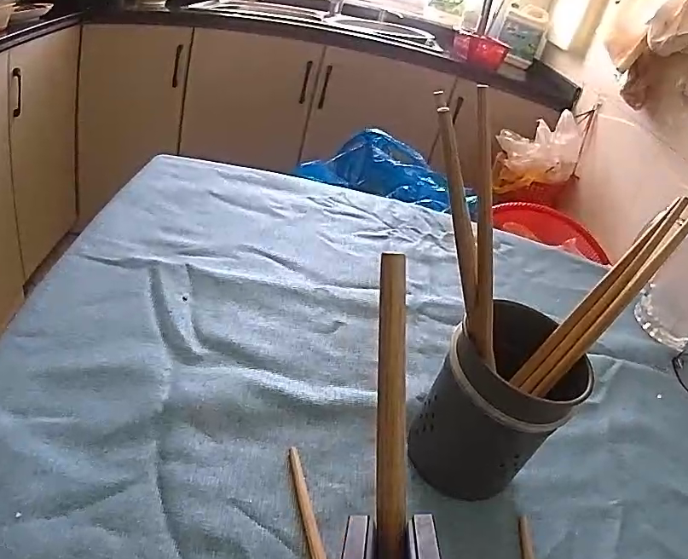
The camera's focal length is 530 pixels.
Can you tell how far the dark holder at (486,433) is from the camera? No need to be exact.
26 cm.
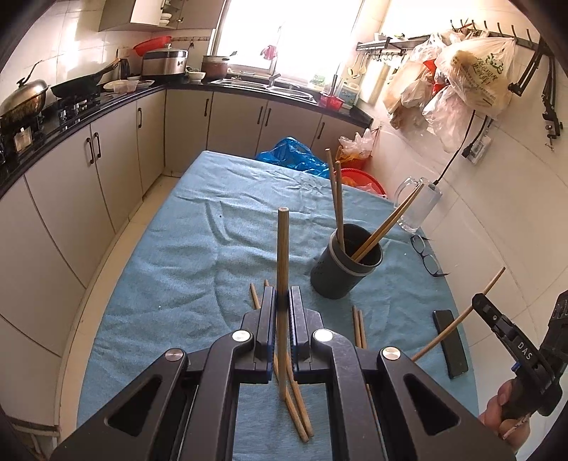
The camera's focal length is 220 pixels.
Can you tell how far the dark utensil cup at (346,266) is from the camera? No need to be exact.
28 cm.
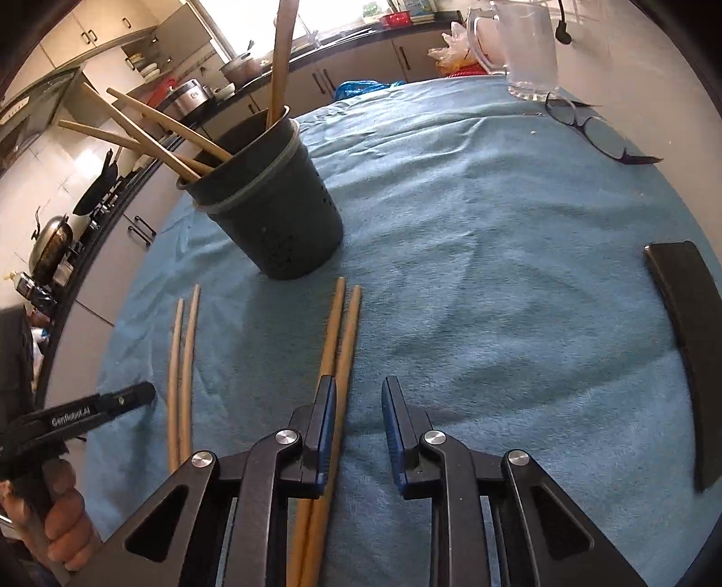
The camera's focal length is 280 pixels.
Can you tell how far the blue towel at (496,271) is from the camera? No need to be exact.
14 cm.
